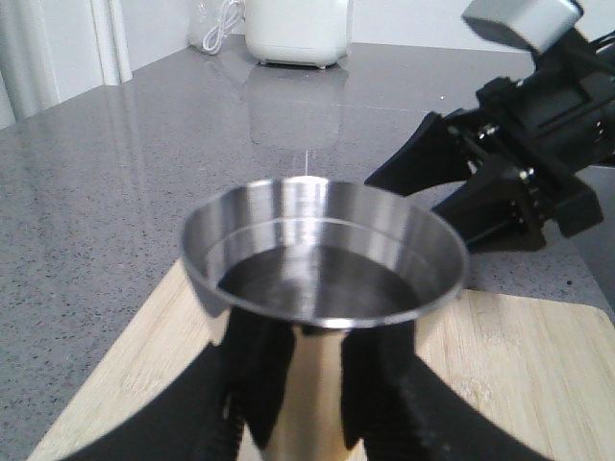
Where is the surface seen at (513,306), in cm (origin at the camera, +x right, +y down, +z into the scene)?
(12.8, 6.0, 29.7)

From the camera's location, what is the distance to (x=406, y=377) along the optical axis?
0.273 feet

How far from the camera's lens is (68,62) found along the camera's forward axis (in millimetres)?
689

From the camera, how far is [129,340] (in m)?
0.260

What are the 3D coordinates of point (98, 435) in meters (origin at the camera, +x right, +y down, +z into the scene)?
(-0.092, 0.098, 0.209)

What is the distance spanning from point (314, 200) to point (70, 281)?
11.35 inches

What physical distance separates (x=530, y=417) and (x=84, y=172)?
17.39 inches

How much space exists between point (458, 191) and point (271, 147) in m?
0.348

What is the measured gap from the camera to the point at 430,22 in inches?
46.64

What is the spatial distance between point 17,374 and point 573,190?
29.7 centimetres

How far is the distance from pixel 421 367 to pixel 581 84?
0.232m

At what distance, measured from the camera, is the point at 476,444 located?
6.6 cm

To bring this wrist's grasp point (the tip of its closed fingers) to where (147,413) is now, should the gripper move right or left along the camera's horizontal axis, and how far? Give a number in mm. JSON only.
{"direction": "left", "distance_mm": 24}

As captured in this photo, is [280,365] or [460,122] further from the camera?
[460,122]

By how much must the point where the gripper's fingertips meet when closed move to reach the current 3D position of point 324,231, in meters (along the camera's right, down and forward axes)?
(0.004, -0.029, -0.017)

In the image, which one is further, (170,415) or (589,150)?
(589,150)

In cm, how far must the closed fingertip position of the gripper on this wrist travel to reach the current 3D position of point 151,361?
16.0

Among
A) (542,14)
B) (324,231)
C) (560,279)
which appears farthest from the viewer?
(560,279)

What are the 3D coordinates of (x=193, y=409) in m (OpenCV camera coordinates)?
(-0.017, 0.030, 0.073)

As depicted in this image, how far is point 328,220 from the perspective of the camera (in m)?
0.098

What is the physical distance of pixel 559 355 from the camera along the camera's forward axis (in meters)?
0.262

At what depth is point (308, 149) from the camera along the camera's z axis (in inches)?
22.30

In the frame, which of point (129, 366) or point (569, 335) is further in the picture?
point (569, 335)

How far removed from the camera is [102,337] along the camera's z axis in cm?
28.3

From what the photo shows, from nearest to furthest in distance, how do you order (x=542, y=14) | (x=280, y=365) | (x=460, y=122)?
(x=280, y=365) < (x=542, y=14) < (x=460, y=122)

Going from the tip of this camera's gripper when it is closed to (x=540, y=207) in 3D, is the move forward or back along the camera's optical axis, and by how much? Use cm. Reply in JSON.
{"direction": "forward", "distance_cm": 11.4}

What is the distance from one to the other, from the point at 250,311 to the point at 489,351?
0.777 feet
